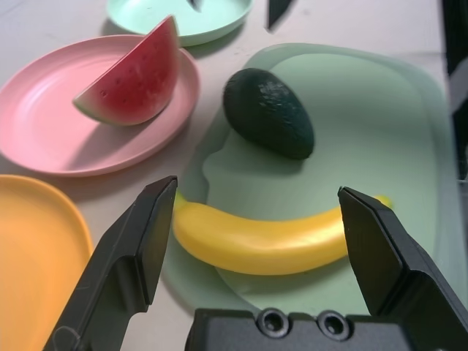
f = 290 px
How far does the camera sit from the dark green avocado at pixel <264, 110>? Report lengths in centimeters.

Roughly 22.9 cm.

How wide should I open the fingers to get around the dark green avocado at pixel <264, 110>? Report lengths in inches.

About 2.1 in.

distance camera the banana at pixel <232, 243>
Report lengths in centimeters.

18.0 cm, roughly.

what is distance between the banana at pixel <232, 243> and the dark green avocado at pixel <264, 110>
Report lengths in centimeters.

It's about 10.9 cm.

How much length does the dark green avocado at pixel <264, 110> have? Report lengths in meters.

Looks like 0.089 m.

